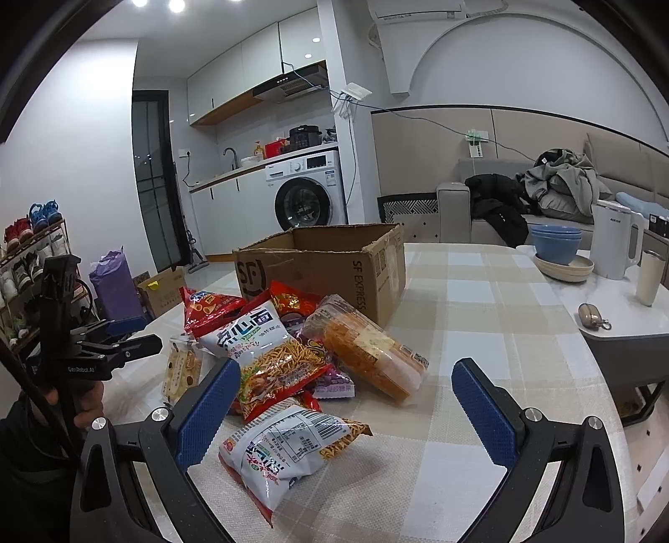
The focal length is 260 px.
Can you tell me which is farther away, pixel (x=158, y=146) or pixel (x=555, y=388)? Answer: Pixel (x=158, y=146)
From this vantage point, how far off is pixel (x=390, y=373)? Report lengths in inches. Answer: 9 inches
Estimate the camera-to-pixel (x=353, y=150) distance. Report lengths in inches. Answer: 74 inches
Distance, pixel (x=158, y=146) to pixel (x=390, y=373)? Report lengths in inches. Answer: 137 inches
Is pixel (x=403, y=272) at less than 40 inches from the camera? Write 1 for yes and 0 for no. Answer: 1
